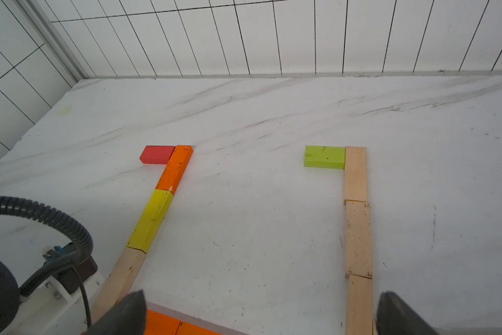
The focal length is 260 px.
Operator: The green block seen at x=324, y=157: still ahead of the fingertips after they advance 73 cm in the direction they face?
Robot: No
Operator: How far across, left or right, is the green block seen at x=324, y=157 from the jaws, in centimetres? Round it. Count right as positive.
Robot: 9
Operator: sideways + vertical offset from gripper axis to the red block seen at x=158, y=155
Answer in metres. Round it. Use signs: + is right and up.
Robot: -0.18, -0.12
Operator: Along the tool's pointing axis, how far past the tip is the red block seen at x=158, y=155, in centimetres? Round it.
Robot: 35
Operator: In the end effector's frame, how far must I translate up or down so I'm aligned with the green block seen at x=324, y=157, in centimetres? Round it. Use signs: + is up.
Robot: -9
